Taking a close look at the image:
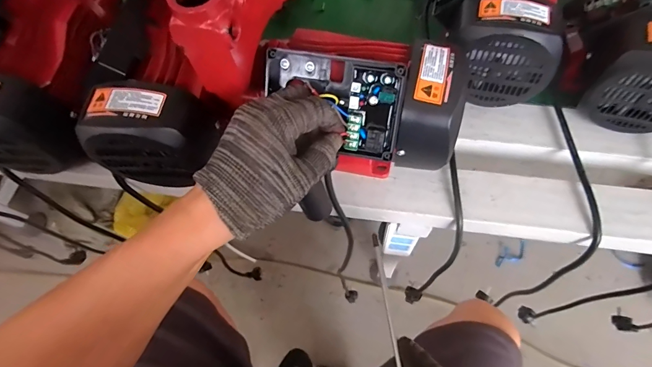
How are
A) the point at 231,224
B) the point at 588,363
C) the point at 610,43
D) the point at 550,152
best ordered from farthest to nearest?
the point at 588,363 > the point at 550,152 > the point at 610,43 > the point at 231,224

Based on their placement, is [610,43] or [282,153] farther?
[610,43]

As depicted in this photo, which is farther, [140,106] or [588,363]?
[588,363]

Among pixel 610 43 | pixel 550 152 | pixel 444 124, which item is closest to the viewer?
pixel 444 124

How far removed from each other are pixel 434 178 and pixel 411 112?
0.115 m

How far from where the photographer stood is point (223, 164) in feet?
0.879

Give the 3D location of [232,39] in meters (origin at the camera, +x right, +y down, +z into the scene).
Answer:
(-0.070, -0.108, 0.272)

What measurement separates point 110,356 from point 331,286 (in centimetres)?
85.4

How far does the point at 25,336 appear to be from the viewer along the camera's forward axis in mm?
266

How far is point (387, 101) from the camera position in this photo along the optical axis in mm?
305

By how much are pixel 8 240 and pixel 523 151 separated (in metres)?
1.517

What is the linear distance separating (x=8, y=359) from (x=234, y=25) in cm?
28.3

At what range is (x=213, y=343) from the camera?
1.783 ft

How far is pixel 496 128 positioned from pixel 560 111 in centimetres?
7.7

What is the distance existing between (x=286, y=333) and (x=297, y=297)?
0.337ft

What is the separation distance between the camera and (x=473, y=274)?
106.2 centimetres

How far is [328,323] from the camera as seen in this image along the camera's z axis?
106.0cm

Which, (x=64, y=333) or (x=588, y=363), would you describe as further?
(x=588, y=363)

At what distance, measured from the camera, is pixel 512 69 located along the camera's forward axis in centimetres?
36.9

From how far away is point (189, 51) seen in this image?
0.284 m

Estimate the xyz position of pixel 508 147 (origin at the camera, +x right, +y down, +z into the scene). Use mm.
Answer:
(219, -43, 414)

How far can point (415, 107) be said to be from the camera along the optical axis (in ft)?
1.029

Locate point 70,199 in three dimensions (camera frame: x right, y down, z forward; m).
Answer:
(-0.752, 0.047, 1.112)
